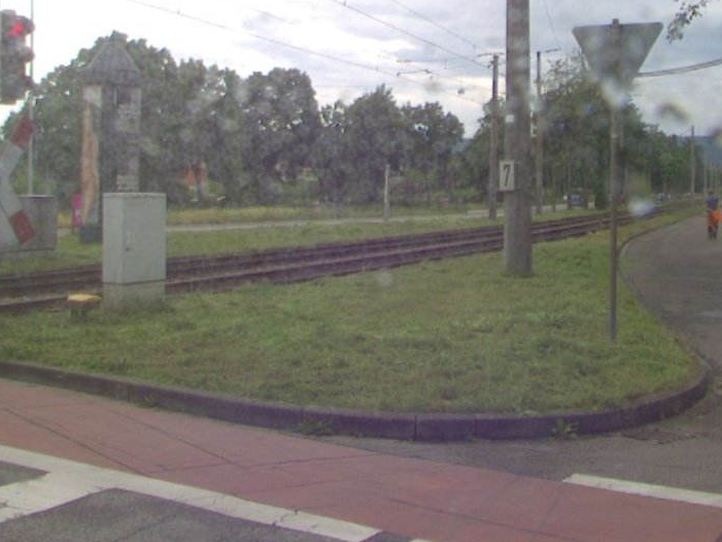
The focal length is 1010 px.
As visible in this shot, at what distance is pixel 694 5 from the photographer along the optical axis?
2490 centimetres

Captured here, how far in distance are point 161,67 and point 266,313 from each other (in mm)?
66609

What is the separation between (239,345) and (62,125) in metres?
65.0

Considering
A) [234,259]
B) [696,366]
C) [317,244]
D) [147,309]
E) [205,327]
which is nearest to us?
[696,366]

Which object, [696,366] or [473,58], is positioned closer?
[696,366]

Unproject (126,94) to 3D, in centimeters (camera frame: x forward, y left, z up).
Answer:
(2559, 602, 437)

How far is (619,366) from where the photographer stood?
8.68 m

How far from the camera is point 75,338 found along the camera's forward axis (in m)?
9.27

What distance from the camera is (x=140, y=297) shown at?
1168 centimetres

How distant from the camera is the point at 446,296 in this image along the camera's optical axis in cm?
1415

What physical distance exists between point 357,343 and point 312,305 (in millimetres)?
3459

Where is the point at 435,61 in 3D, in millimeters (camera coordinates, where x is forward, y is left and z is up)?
(32141, -2397, 6488)

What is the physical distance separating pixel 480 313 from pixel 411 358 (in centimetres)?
378

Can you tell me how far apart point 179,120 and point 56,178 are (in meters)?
9.67

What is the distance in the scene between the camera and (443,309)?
40.7 ft

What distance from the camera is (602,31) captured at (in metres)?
9.26

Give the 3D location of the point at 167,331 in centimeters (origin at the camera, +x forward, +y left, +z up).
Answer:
(1001, 190, -56)

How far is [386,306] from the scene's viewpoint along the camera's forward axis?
12590 millimetres

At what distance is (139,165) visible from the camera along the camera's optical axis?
2616cm

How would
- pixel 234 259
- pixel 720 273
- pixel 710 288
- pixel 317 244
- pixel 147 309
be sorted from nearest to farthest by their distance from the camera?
pixel 147 309, pixel 710 288, pixel 720 273, pixel 234 259, pixel 317 244

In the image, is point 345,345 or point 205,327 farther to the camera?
point 205,327

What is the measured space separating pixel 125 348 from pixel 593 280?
426 inches
